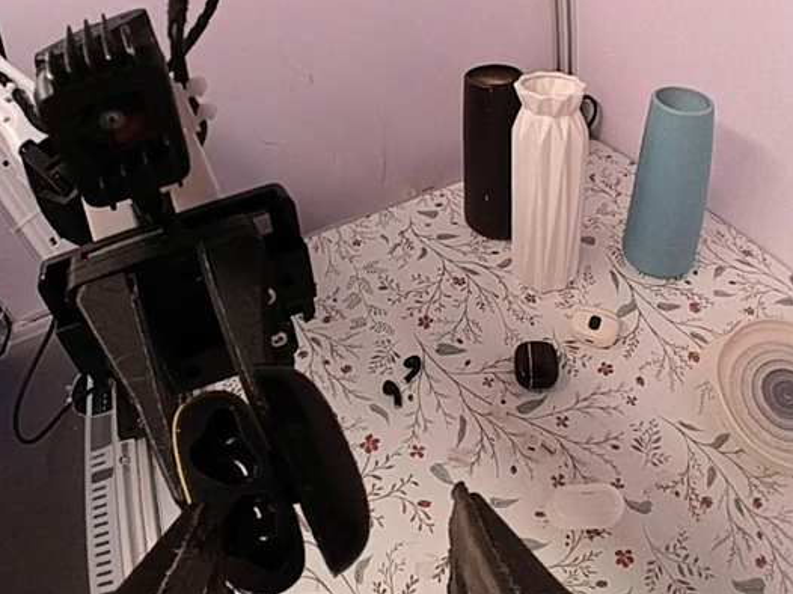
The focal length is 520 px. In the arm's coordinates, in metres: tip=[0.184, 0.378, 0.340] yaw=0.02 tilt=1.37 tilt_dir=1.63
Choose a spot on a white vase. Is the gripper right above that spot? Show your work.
White vase: pixel (552, 136)
Spot straight below the gripper: (343, 537)
Error right in the picture ≈ 0.192 m
Error up in the picture ≈ 0.377 m
Picture right, in the arm's axes = (cos(yaw), sin(yaw)) = (cos(0.02), sin(0.02)) = (1.000, 0.020)
Picture up, in the arm's axes = (-sin(yaw), cos(yaw)) = (-0.020, 1.000)
Move = error right × picture right + error up × picture up = 0.192 × (1.000, 0.020) + 0.377 × (-0.020, 1.000) = (0.184, 0.381) m
Target = tip + move = (0.184, 0.378) + (0.184, 0.381) = (0.368, 0.759) m
Distance to move = √(0.184² + 0.381²) = 0.423 m
Lined up (within 0.02 m)? 0.423 ≥ 0.02, so no
